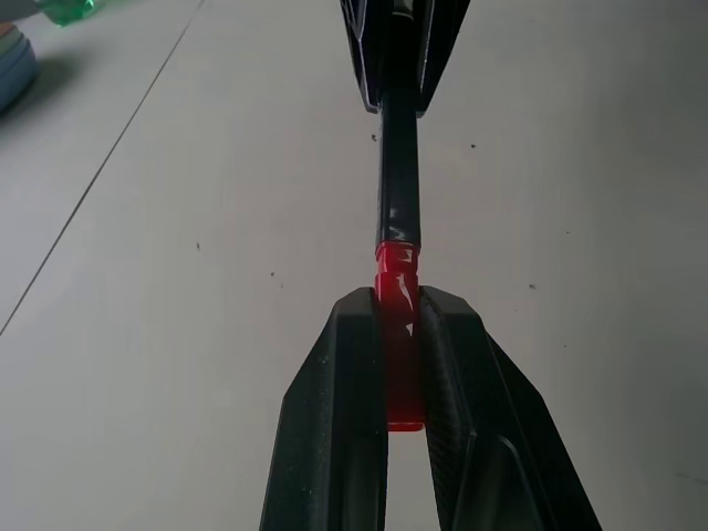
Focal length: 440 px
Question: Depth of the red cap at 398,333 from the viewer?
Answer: approx. 88 mm

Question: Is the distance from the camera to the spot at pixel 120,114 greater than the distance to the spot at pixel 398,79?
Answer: yep

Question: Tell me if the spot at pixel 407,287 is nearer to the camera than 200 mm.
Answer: yep

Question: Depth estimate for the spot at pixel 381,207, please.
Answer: approx. 103 mm

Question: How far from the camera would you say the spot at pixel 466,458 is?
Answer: approx. 60 mm

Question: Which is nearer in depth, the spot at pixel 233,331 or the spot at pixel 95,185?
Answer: the spot at pixel 233,331

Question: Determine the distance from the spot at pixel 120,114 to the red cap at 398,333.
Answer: approx. 323 mm

